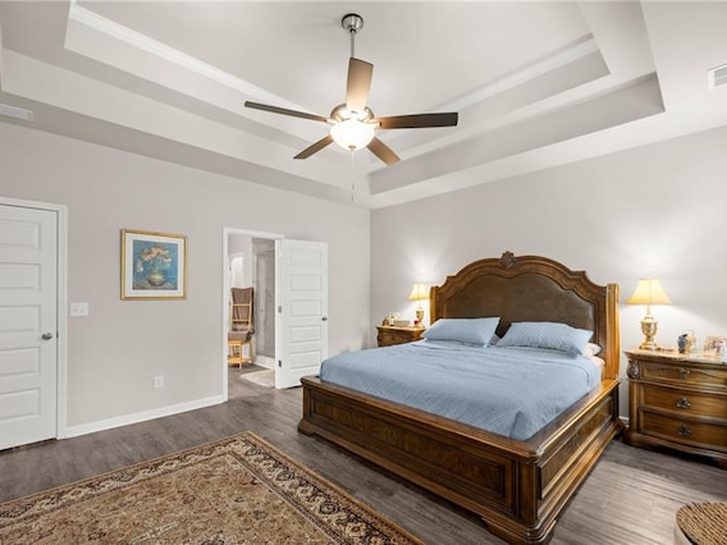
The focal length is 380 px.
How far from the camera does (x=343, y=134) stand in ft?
8.85

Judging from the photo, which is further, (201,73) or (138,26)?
(201,73)

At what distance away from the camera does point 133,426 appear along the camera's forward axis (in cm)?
366

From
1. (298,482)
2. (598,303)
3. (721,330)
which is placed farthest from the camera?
(598,303)

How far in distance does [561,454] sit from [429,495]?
0.86 metres

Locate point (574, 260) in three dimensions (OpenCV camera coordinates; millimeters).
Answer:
(2269, -130, 4075)

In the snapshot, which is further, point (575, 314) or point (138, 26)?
point (575, 314)

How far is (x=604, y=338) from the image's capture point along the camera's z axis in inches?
147

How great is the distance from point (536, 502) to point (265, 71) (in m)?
3.64

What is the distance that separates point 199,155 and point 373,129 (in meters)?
2.11

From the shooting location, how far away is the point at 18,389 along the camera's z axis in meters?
3.18

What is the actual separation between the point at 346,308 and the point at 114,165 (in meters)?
3.51

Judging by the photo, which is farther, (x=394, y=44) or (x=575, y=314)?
(x=575, y=314)

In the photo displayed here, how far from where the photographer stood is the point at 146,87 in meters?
3.15

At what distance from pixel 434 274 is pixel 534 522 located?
3.64 m

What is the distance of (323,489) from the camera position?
2.48 metres

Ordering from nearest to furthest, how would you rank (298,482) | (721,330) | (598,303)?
(298,482) < (721,330) < (598,303)

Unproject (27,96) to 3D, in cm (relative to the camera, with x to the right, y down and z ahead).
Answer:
(-249, -130, 279)

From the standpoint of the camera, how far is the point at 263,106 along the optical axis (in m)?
2.62

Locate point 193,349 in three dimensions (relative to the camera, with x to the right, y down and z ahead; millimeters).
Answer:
(-1921, 878, 4262)

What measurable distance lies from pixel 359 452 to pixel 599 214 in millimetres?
3326

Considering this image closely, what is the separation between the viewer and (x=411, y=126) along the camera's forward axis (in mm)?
2728

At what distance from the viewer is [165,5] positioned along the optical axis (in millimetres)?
2523
